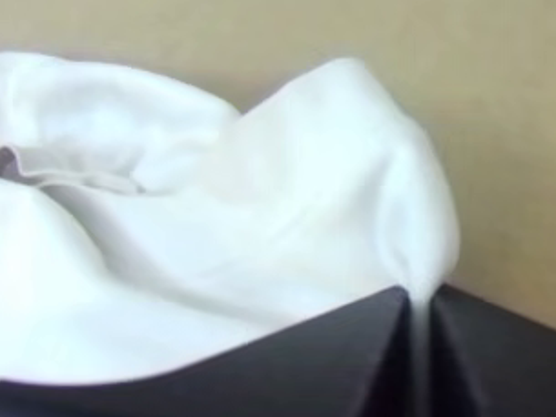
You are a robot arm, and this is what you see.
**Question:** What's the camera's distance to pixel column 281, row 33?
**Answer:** 0.32 m

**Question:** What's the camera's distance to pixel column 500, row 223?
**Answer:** 0.26 m

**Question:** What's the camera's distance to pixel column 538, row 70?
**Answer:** 0.27 m

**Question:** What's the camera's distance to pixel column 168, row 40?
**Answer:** 0.34 m

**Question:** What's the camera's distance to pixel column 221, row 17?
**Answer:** 0.33 m

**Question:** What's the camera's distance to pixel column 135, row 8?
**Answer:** 0.36 m

